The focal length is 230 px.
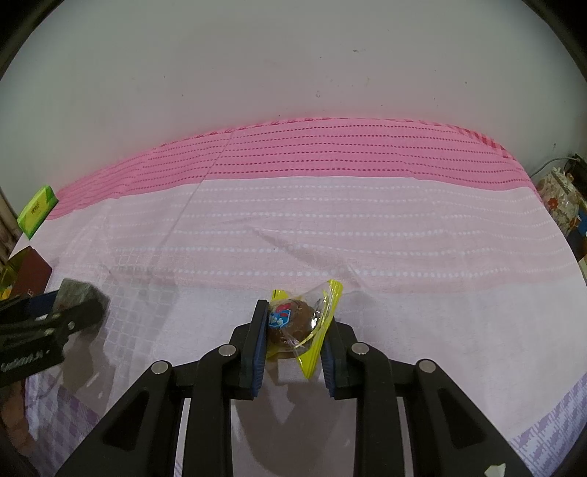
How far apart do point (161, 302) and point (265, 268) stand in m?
0.079

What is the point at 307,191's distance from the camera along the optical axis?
20.1 centimetres

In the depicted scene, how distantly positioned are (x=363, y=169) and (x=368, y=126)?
0.106 metres

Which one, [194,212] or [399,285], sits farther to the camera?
[194,212]

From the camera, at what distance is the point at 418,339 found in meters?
0.107

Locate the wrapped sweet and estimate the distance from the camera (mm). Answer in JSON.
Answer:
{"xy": [294, 319], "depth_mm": 91}

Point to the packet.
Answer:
[75,290]

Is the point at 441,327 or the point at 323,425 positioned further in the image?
the point at 441,327

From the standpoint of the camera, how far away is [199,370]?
2.50 inches

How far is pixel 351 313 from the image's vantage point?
12.3 centimetres

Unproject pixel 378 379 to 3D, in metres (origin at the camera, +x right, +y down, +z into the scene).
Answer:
(0.028, 0.041, 0.060)

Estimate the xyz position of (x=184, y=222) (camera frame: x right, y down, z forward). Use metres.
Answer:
(-0.099, -0.025, 0.190)

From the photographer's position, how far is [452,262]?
136 millimetres

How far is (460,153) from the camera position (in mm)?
225

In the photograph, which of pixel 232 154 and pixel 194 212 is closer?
pixel 194 212

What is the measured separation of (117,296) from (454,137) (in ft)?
1.487

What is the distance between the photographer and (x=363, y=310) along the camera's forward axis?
0.124 m

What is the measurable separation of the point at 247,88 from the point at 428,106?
28.6 centimetres

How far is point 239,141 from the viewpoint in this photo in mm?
287
